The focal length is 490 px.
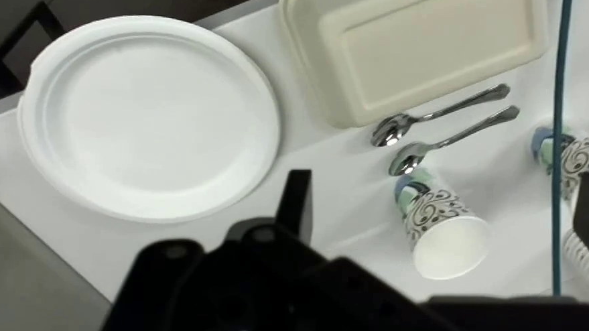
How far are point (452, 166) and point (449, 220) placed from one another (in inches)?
4.94

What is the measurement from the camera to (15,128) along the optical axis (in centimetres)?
46.9

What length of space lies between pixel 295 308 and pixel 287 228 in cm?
2.8

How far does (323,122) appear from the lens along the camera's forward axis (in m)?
0.51

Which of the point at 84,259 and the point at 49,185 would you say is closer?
the point at 49,185

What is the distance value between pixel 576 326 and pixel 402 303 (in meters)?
0.03

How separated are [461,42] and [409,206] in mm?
190

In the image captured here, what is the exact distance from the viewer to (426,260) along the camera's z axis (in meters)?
0.49

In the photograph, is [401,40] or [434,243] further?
[434,243]

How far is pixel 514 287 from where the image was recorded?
0.74 metres

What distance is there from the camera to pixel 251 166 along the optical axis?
1.669 ft

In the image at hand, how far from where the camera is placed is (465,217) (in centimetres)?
46.4

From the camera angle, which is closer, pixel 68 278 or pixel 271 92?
pixel 271 92

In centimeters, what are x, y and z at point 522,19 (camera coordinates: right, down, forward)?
(18.8, -12.1, 38.4)

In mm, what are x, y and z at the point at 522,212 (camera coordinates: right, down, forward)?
(309, 64, 641)

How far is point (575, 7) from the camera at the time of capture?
1.534 ft

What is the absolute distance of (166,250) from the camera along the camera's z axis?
0.11 metres

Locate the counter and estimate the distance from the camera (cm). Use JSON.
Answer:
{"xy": [78, 234], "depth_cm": 55.2}
